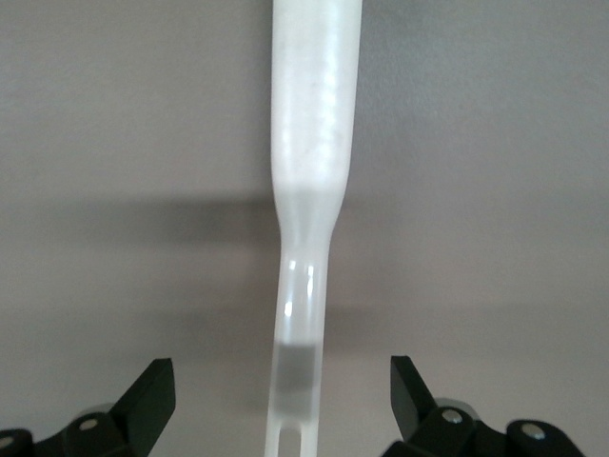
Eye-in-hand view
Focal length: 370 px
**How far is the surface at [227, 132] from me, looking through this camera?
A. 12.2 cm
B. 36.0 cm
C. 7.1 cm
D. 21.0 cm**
D. 21.0 cm

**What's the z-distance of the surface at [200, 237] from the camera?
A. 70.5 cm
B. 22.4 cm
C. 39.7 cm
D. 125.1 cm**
B. 22.4 cm

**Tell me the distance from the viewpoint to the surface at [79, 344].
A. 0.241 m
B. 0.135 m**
A. 0.241 m

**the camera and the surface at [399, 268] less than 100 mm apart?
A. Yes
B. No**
B. No

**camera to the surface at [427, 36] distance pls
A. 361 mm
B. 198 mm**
B. 198 mm

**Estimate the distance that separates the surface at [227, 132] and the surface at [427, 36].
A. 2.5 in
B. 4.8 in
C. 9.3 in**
B. 4.8 in

